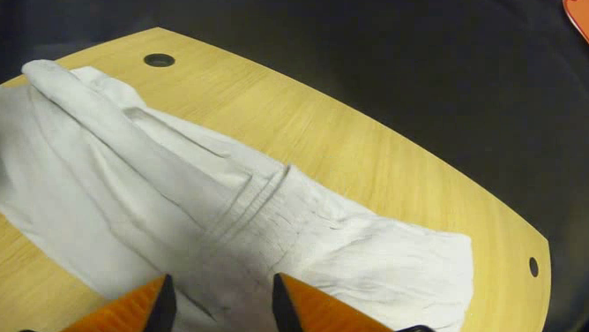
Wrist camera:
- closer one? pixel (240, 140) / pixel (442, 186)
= pixel (240, 140)
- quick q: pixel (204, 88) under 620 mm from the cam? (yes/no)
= Yes
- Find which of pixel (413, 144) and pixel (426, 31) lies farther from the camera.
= pixel (413, 144)
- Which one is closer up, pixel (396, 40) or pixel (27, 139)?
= pixel (27, 139)
